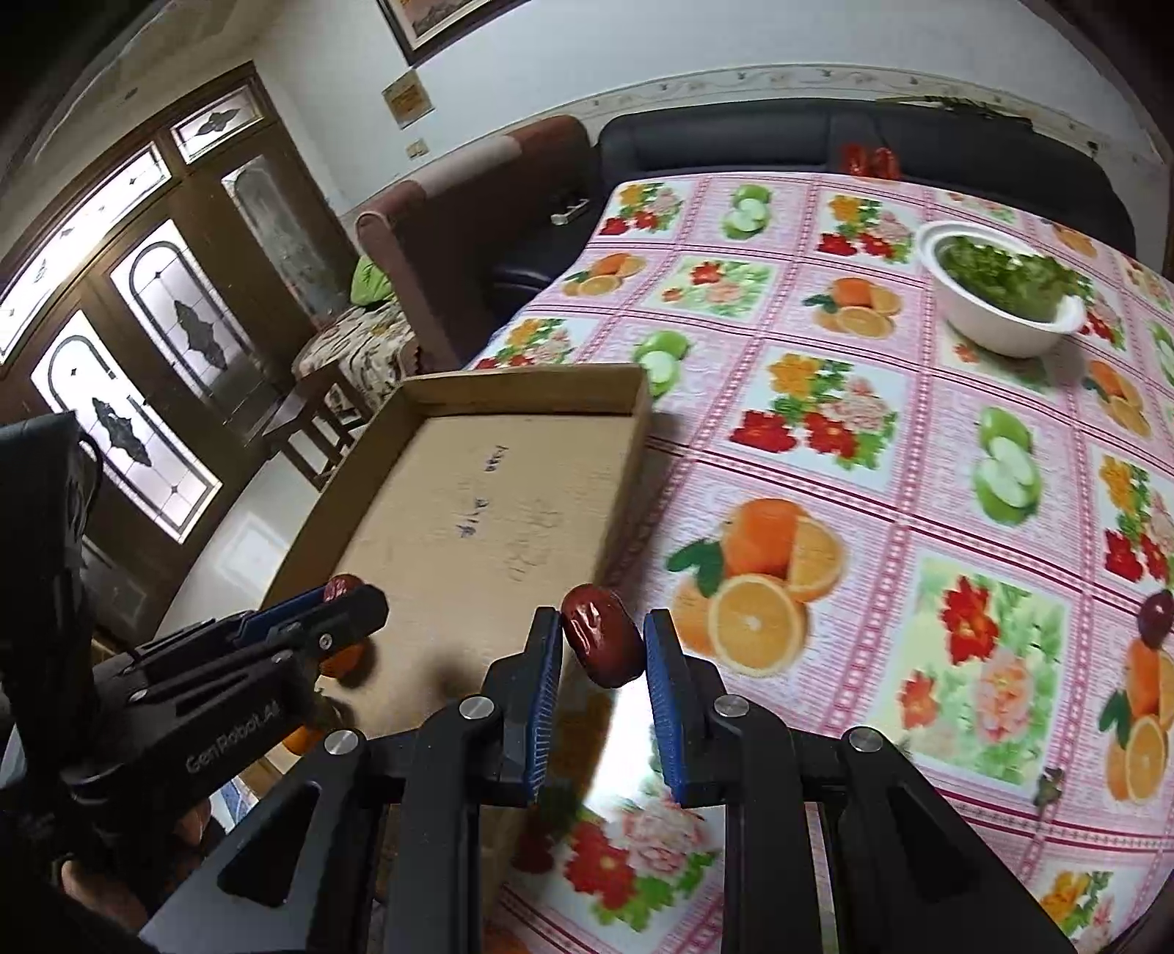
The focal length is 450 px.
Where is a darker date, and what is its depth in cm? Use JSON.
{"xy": [603, 635], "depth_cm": 11.5}
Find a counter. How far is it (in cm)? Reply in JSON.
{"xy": [882, 456], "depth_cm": 21.0}
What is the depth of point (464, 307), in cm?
127.1
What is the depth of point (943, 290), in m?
0.217
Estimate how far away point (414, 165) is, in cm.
183.3
